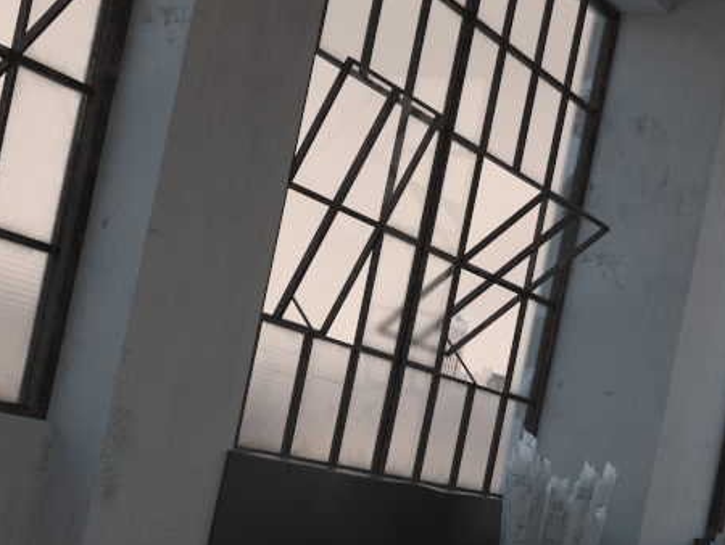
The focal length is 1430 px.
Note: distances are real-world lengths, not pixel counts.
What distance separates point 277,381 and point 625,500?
6.72 feet

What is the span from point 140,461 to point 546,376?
2944 mm

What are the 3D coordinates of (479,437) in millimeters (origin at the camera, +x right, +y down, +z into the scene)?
(498, 704, 6076)

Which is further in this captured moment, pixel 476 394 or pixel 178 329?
pixel 476 394

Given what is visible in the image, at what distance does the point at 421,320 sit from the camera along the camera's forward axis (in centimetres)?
558

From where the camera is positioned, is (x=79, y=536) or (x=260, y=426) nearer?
(x=79, y=536)

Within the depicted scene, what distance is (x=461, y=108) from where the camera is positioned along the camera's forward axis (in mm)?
5667

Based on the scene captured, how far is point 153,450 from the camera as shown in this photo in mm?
3953

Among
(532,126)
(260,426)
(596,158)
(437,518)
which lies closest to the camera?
(260,426)

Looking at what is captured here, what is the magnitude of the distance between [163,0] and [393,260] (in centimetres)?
168

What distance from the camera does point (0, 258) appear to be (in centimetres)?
377

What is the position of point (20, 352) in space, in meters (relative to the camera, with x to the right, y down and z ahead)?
(-0.93, 0.22, 3.85)

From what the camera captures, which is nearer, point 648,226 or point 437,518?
point 437,518

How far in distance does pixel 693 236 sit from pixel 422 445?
1.58m

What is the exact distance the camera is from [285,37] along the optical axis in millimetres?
4280

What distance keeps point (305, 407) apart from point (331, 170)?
825mm

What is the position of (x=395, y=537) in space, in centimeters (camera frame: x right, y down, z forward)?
(12, 95, 507)

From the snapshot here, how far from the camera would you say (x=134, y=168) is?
3927 mm

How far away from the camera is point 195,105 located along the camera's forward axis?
156 inches

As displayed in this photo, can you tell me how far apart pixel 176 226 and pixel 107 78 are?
1.49ft

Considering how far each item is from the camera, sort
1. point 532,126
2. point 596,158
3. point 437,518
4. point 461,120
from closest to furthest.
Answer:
1. point 437,518
2. point 461,120
3. point 532,126
4. point 596,158

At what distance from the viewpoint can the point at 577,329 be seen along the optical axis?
6.47m

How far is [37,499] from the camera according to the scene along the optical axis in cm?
384
